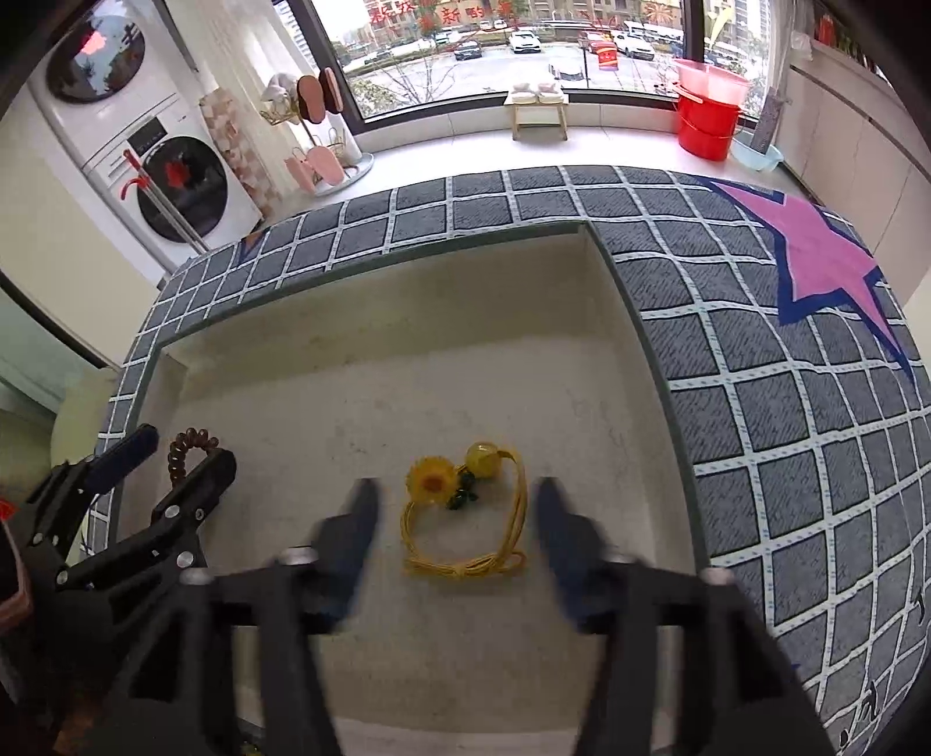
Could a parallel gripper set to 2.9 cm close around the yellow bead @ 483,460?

yes

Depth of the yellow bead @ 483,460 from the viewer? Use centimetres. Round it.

13 cm

